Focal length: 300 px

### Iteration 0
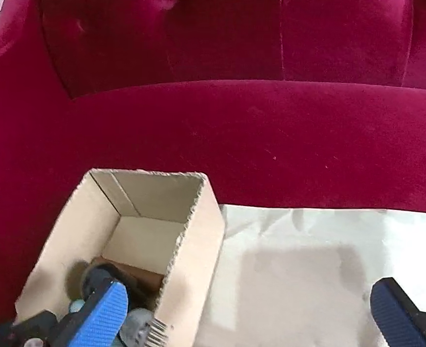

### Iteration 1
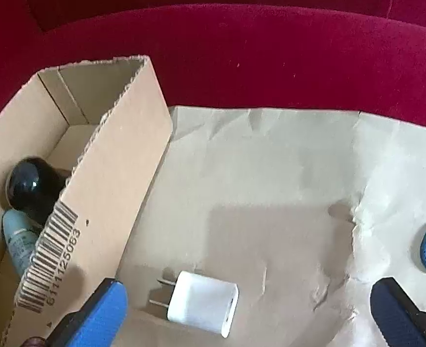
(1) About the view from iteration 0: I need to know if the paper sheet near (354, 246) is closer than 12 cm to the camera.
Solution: No.
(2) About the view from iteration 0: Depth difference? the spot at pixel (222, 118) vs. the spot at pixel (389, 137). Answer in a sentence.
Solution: The spot at pixel (222, 118) sits deeper in the scene than the spot at pixel (389, 137), by 8.5 cm.
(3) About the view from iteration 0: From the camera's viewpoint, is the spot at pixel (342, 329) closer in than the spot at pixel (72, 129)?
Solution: Yes.
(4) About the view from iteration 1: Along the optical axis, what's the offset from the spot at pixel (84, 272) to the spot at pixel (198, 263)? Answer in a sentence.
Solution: Seen from the camera, the spot at pixel (198, 263) lies further off than the spot at pixel (84, 272) by about 3.0 cm.
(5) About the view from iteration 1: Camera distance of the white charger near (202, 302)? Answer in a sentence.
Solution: The scene depth at the white charger near (202, 302) is 13.4 cm.
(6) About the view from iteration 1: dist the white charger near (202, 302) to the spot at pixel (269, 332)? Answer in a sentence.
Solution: As the crow flies, the white charger near (202, 302) to the spot at pixel (269, 332) is 4.1 cm.
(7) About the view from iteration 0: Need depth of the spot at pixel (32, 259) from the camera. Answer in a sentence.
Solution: The distance from the camera to the spot at pixel (32, 259) is 28.4 cm.
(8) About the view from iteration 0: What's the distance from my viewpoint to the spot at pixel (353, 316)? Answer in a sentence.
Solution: The spot at pixel (353, 316) lies at roughly 17.9 cm from the camera.
